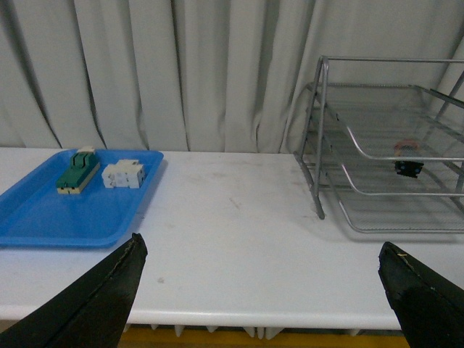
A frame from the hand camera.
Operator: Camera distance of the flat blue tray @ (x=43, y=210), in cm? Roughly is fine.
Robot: 54 centimeters.
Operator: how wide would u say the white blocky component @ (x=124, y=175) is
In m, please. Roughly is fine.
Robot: 0.08 meters.
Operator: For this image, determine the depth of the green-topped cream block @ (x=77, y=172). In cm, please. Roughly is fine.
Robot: 60 centimeters.
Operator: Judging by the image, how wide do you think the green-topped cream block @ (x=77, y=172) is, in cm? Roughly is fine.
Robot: 5 centimeters.
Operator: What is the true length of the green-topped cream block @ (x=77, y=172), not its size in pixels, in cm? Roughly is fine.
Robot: 11 centimeters.
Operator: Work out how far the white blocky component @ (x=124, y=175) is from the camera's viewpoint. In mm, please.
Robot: 585 millimeters.
